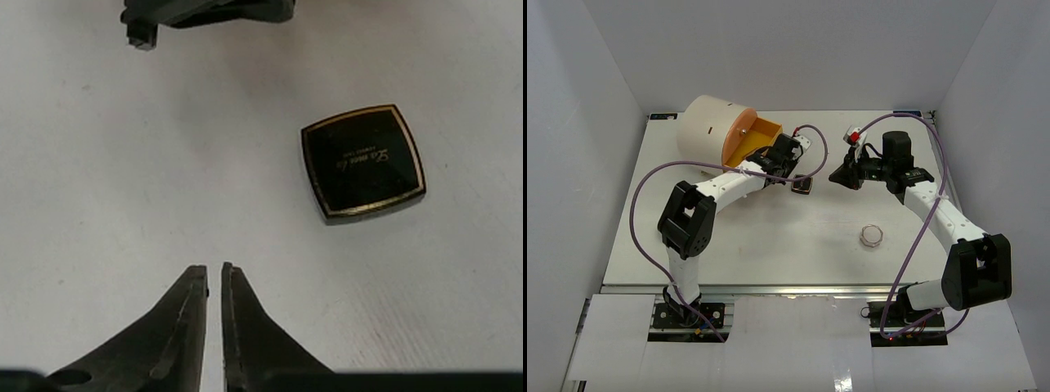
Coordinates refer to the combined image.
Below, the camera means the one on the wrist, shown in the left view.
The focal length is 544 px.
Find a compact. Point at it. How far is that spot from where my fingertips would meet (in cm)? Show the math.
Where the fingertips would meet: pixel (213, 280), depth ≈ 14.9 cm
Compact: pixel (362, 164), depth ≈ 32.7 cm
Forward = object depth − fingertip depth = 32.7 − 14.9 = 17.8 cm
Right of the fingertips ≈ 8.2 cm
Down from the fingertips ≈ -5.0 cm
Straight-line distance = √(forward² + right² + down²) = √(17.8² + 8.2² + (-5.0)²) = 20.2 cm
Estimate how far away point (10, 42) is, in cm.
42.4
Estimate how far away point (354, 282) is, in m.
0.327
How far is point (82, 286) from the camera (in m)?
0.354
